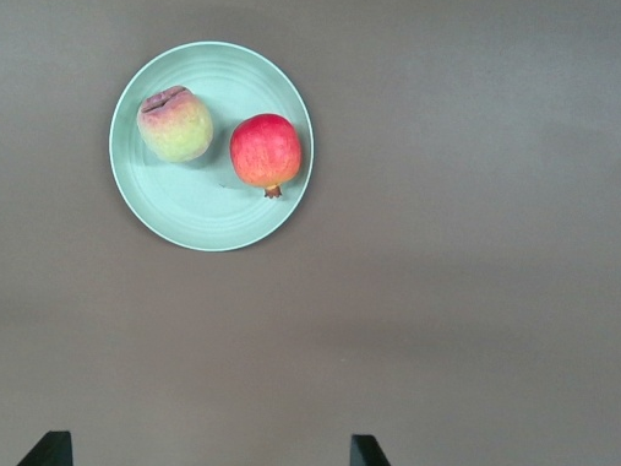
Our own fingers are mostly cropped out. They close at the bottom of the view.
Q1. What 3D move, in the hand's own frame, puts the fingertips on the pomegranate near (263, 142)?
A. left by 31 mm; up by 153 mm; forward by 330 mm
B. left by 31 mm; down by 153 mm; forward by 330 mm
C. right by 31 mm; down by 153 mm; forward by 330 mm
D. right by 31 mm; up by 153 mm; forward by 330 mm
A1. D. right by 31 mm; up by 153 mm; forward by 330 mm

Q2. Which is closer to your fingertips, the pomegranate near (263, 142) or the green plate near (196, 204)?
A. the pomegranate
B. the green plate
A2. A. the pomegranate

